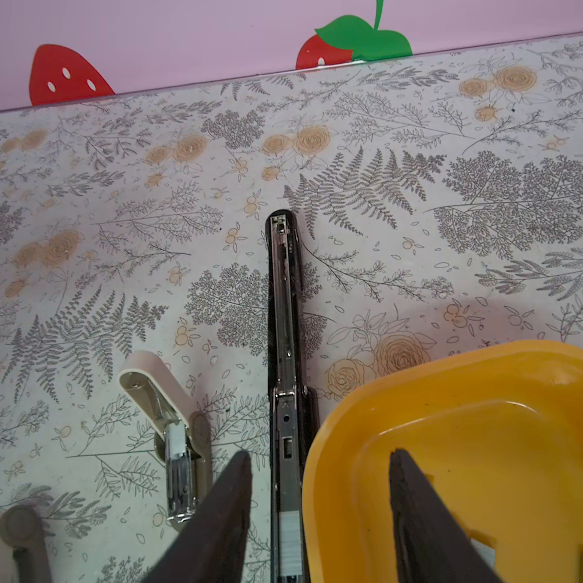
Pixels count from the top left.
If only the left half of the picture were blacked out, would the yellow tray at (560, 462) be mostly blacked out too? no
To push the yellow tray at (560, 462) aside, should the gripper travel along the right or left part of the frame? right
